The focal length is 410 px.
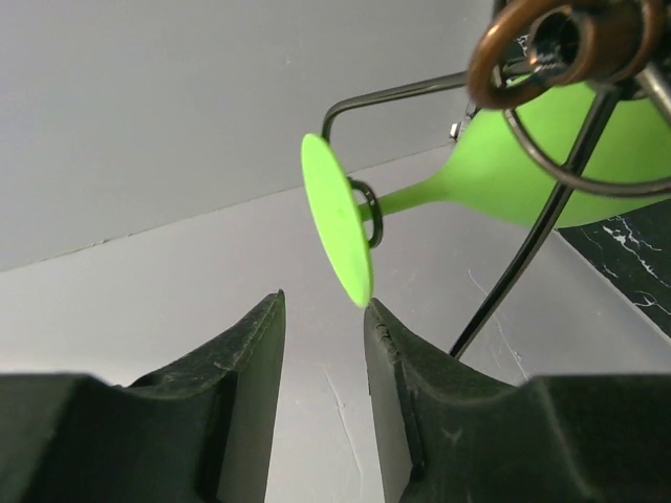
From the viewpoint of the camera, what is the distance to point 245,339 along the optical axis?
0.331 feet

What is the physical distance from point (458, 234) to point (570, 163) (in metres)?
0.468

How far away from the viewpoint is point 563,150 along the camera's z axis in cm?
16.5

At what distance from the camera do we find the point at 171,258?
0.501 metres

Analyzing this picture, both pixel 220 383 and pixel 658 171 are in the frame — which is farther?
pixel 658 171

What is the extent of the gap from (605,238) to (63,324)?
59.1cm

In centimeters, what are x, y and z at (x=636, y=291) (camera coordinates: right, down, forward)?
(31.8, 3.9, 41.8)

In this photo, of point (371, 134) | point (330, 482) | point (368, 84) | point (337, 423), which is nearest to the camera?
point (330, 482)

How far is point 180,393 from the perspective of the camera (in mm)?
64

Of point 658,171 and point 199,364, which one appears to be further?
point 658,171

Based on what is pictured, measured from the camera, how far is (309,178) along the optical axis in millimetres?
187

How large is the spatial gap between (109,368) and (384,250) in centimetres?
33.1

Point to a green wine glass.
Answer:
(493, 162)

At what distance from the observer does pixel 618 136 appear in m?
0.163

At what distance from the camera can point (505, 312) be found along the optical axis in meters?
0.463

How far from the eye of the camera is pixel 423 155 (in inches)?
25.09

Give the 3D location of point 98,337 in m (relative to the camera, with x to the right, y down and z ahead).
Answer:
(-0.244, 0.089, 0.433)

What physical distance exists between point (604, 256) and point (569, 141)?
347mm

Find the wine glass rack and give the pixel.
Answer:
(528, 243)
